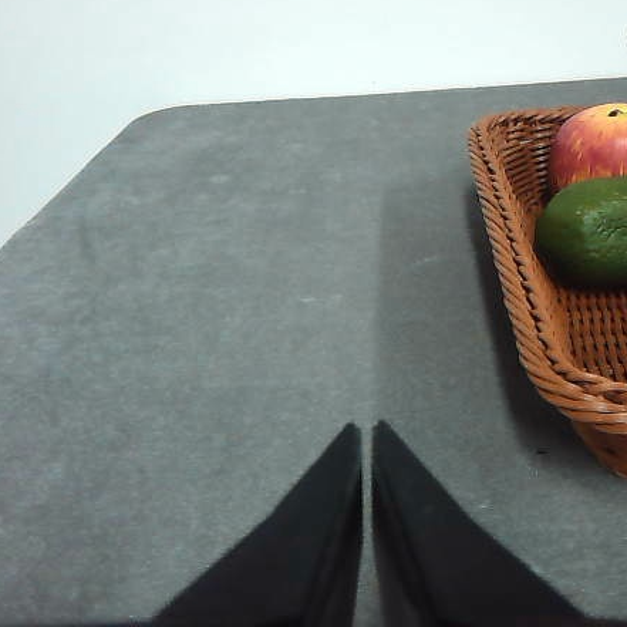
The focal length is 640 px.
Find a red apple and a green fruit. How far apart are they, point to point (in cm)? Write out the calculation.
Red apple: pixel (610, 140), depth: about 36.1 cm
Green fruit: pixel (617, 229), depth: about 31.5 cm
Difference in the image plane: about 5.5 cm
Depth difference = 36.1 - 31.5 = 4.6 cm
Distance = sqrt(difference in the image plane^2 + depth difference^2) = sqrt(5.5^2 + 4.6^2) = 7.2 cm
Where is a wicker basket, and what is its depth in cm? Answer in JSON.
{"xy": [582, 339], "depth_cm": 31.1}
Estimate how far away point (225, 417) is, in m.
0.297
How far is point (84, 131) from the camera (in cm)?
73.5
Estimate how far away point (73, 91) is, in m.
0.713
